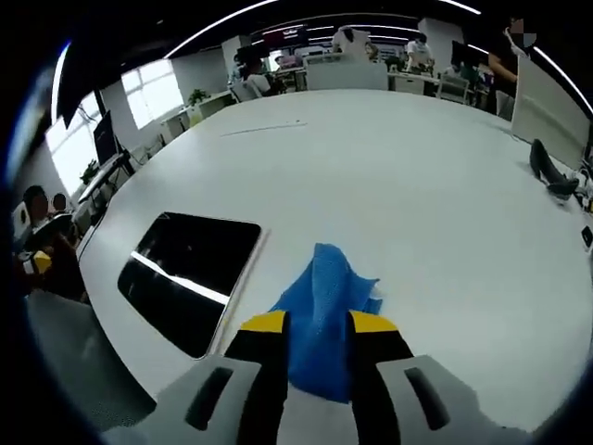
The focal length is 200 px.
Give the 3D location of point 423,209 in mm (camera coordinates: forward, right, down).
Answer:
(203, 141, -20)

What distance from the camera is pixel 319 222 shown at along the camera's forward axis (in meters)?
0.210

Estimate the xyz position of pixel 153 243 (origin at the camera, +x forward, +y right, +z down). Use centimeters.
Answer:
(22.4, -22.7, 2.6)

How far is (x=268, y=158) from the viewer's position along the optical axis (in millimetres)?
335

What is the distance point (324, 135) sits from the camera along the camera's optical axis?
37.1 centimetres

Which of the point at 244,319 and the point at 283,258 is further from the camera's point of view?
the point at 283,258

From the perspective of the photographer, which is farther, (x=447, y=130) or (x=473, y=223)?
(x=447, y=130)

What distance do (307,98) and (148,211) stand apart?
71.2 cm

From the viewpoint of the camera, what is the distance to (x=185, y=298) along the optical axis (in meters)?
0.159

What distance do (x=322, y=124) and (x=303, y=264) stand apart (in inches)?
14.82

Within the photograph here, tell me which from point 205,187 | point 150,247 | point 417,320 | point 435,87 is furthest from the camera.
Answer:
point 435,87

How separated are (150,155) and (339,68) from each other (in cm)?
499.5

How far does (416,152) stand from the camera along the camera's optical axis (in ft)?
0.966

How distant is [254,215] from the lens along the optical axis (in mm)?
232

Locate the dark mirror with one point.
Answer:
(185, 278)

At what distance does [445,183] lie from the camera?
9.06 inches

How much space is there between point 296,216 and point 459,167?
0.973ft

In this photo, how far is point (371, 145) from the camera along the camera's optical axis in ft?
1.062
